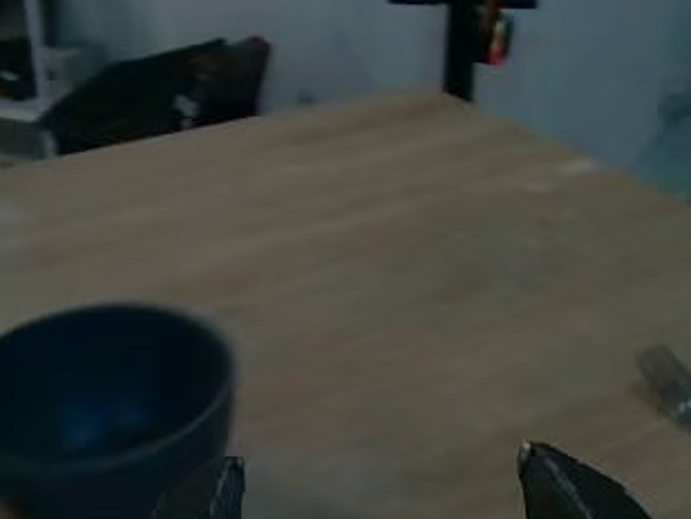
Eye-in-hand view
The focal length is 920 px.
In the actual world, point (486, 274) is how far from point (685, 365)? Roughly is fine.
They're about 5 inches apart.
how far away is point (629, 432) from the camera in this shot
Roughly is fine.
Close to 15 inches.
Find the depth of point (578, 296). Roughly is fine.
The camera is 19 inches from point (578, 296).
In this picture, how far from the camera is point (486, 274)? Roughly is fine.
19 inches or so.
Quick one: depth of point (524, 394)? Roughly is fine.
About 16 inches from the camera.
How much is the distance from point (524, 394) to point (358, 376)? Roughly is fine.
It's about 3 inches.
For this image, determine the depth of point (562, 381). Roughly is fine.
Estimated at 16 inches.
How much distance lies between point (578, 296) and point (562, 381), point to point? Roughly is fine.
It's about 3 inches.
